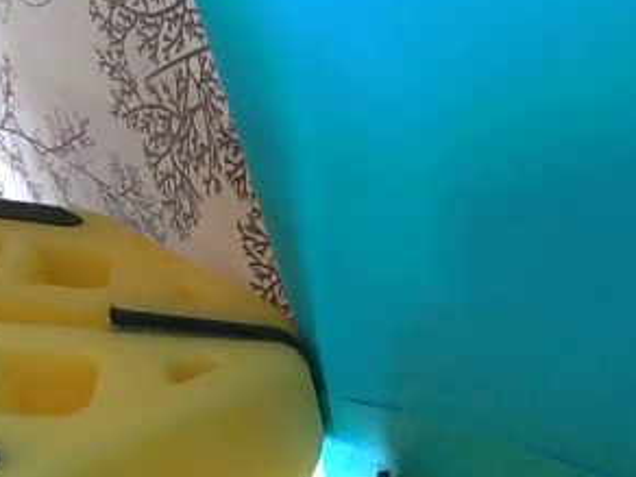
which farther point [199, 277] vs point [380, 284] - point [199, 277]
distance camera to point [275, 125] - 8.8 cm
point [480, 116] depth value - 6.4 cm
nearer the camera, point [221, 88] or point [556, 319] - point [556, 319]
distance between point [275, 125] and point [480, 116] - 2.9 cm
